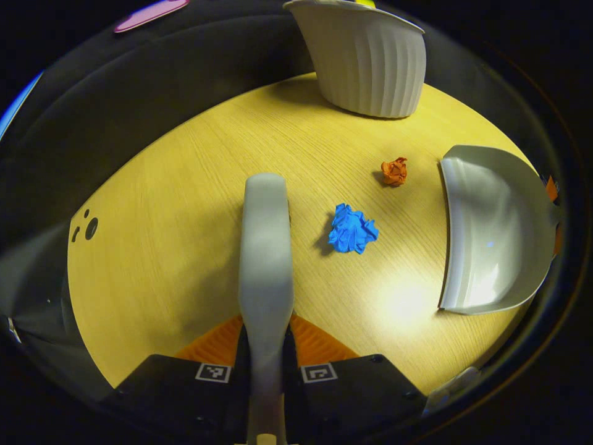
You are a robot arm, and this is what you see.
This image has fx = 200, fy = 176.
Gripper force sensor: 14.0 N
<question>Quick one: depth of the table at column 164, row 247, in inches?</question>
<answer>8 inches</answer>
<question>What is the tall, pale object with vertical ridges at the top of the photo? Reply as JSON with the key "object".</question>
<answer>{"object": "ribbed container"}</answer>
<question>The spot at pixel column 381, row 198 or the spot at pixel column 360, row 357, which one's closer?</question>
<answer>the spot at pixel column 360, row 357</answer>
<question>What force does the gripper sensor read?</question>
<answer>14.0 N</answer>
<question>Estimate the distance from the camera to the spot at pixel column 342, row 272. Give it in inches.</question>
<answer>7 inches</answer>
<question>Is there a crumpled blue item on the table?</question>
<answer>Yes, a crumpled blue item is on the table.</answer>
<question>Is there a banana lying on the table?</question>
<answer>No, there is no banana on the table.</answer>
